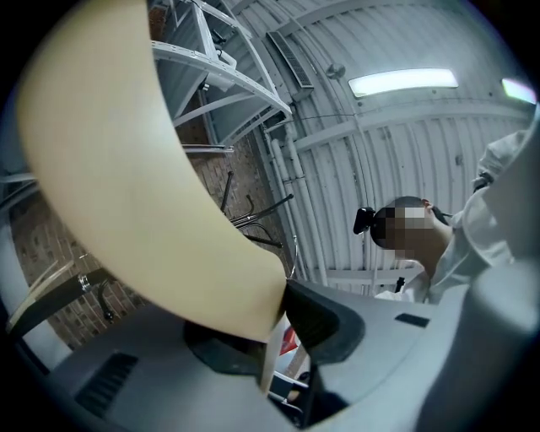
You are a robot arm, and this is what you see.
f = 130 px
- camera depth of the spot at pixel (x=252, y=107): 2.2 ft
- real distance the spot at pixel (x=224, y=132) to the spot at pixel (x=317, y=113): 3.9 ft
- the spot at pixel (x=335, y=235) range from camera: 5.5 ft
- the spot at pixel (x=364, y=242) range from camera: 4.9 ft
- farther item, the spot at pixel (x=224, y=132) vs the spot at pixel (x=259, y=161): the spot at pixel (x=259, y=161)
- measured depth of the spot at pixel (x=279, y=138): 4.5 ft
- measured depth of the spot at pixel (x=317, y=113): 4.1 ft
